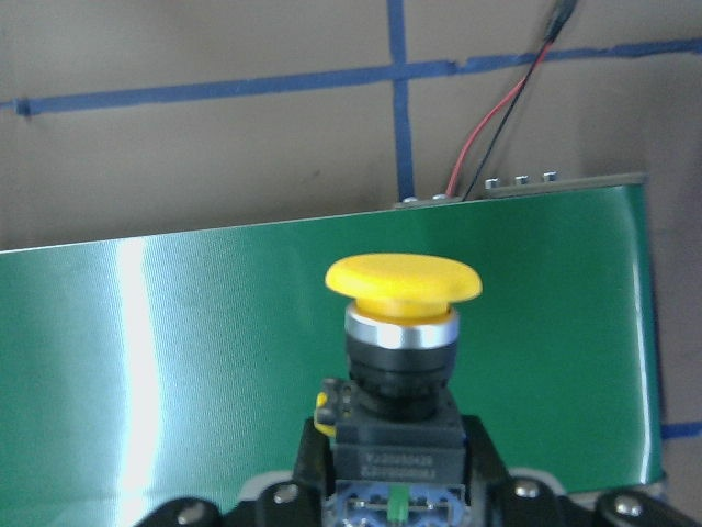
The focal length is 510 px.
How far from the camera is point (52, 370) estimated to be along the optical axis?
0.845ft

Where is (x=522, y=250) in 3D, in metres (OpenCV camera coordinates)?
(0.083, -0.006, 0.251)

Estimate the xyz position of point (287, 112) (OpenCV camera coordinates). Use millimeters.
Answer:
(-41, -94, 317)

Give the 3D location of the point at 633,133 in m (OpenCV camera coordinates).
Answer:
(0.173, -0.080, 0.314)

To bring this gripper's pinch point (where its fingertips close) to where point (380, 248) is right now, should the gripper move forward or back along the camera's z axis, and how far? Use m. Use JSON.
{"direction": "forward", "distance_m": 0.092}

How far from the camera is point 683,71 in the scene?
1.022ft

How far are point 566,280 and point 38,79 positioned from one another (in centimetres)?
33.3

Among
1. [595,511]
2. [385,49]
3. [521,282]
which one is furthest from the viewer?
[385,49]

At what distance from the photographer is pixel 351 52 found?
31.4cm

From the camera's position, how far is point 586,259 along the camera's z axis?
0.250 m

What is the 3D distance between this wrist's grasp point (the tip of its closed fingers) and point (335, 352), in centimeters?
9.8

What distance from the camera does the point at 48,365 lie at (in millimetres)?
258

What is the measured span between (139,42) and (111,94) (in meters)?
0.037

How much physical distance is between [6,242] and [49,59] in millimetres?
118

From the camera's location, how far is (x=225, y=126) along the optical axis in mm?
318

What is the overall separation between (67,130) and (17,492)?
21.0cm

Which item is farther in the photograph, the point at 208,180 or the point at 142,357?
the point at 208,180

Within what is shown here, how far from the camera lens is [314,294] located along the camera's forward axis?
0.833 feet

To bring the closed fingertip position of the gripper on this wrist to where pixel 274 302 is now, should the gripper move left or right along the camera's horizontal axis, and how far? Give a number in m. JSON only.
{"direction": "left", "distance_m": 0.051}

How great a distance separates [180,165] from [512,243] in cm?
20.6

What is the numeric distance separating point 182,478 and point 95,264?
0.116m

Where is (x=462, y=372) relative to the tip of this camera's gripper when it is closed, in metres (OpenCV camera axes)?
(0.043, -0.003, 0.094)

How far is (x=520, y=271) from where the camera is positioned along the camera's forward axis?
251 millimetres

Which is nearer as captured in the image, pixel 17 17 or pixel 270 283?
pixel 270 283

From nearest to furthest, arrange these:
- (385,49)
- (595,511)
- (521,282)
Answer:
(595,511) < (521,282) < (385,49)

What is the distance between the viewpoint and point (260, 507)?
0.108m
